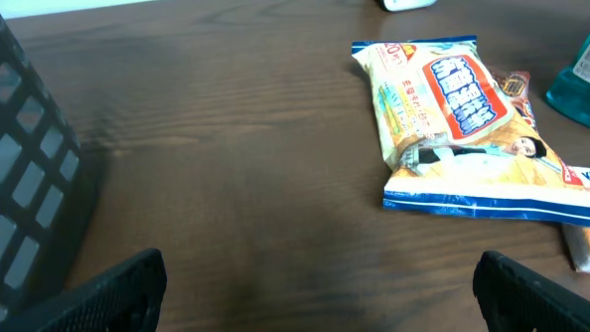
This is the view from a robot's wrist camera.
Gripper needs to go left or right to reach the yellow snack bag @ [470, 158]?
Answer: right
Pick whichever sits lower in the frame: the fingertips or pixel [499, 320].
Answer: pixel [499, 320]
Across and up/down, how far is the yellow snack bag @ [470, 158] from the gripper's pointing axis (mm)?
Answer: right by 101, then down by 23
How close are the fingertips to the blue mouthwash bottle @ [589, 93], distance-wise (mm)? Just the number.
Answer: 312
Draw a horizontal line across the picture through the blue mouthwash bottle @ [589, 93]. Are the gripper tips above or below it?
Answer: below
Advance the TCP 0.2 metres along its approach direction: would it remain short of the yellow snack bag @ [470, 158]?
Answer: no
